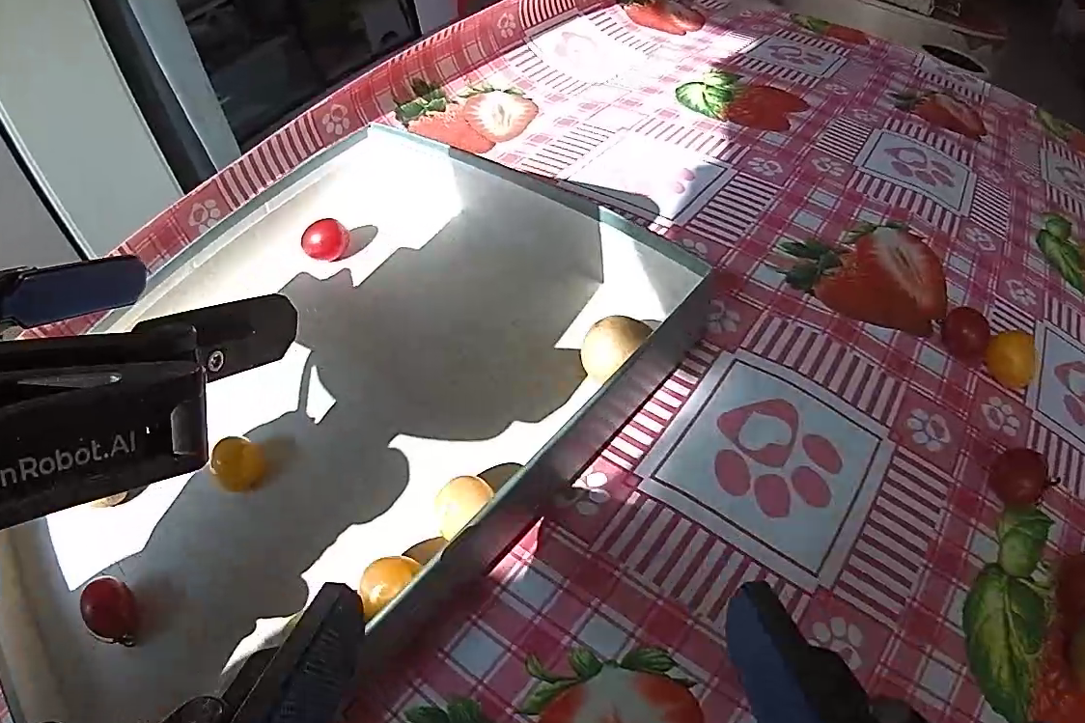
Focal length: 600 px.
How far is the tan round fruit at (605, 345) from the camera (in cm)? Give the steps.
True size ≈ 2.4 cm
Opposite edges: (584, 368), (633, 318)
Size in the image = √((633 - 584)² + (368 - 318)²) = 70 px
Depth = focal length · true size / size in the image = 600 · 2.4 / 70 = 20.6 cm
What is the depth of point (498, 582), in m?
0.178
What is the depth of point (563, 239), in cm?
23.4
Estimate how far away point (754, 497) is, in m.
0.182
